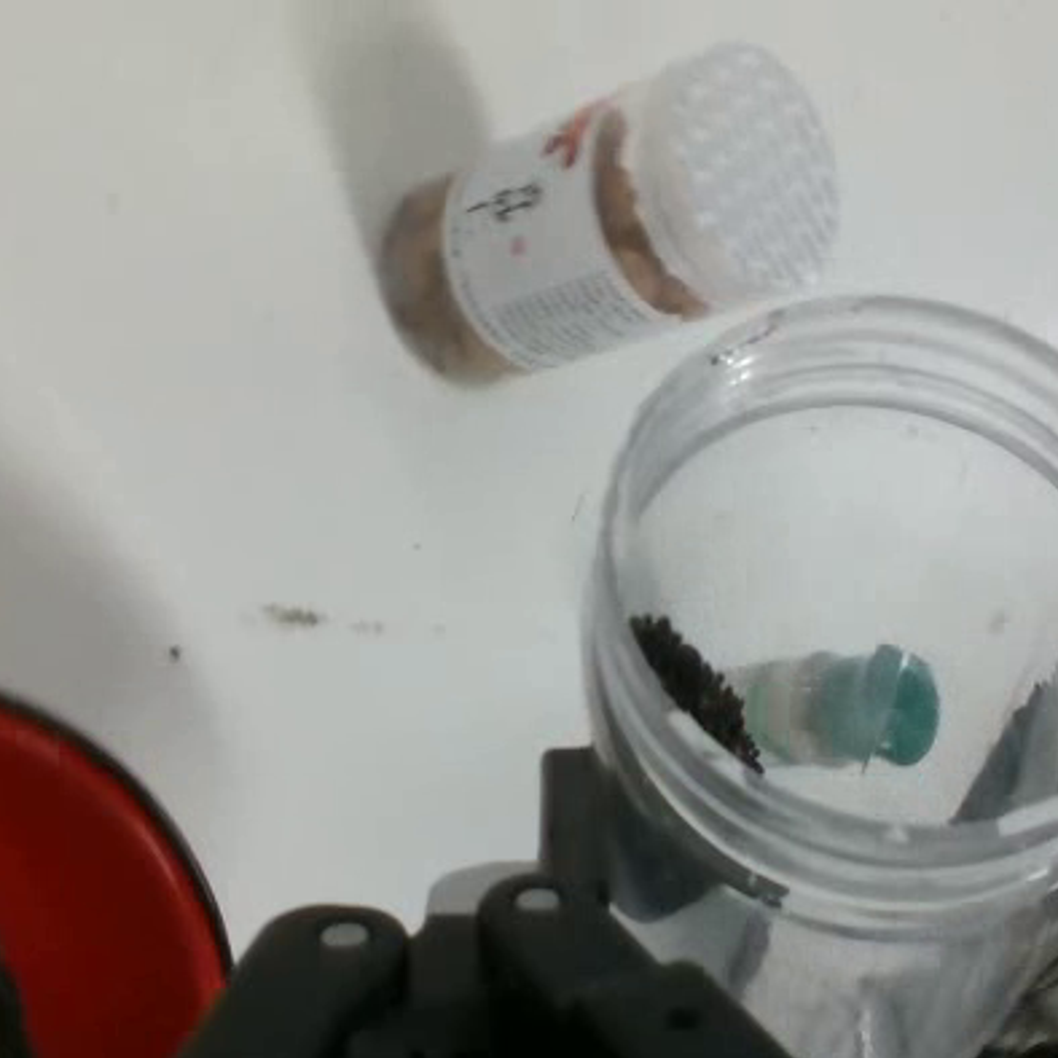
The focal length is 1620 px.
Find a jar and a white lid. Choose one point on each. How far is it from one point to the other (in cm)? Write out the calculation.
Jar: at (672, 202), depth: about 39.8 cm
White lid: at (731, 159), depth: about 40.8 cm
Offset across the image: about 2.0 cm
Depth offset = 40.8 - 39.8 = 1.0 cm
Distance = sqrt(offset across the image^2 + depth offset^2) = sqrt(2.0^2 + 1.0^2) = 2.2 cm
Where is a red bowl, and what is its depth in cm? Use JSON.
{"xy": [28, 820], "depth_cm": 34.6}
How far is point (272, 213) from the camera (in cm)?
45.4
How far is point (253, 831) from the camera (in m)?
0.43
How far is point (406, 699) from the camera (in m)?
0.47
